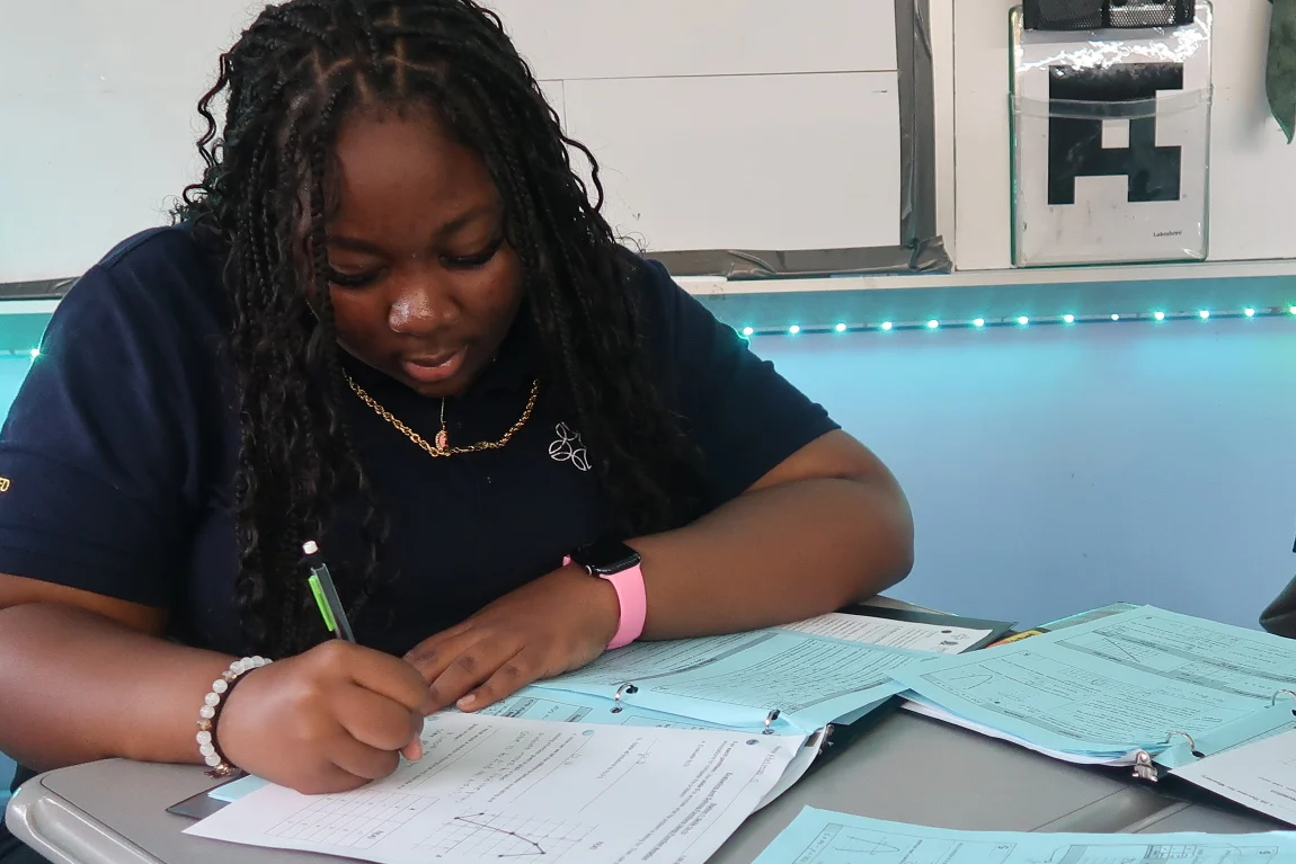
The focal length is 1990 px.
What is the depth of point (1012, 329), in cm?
210.3
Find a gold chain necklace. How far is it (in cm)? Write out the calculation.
Pixel: (445, 424)
Endpoints: (356, 397), (524, 427)
Span in the image = sqrt((524 - 356)**2 + (427 - 397)**2) = 171 px
Real span ~ 10.7 cm
Depth = focal length * real span / span in the image = 1990 * 10.7 / 171 = 124.5 cm
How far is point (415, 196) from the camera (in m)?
1.14
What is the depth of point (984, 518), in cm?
214.5
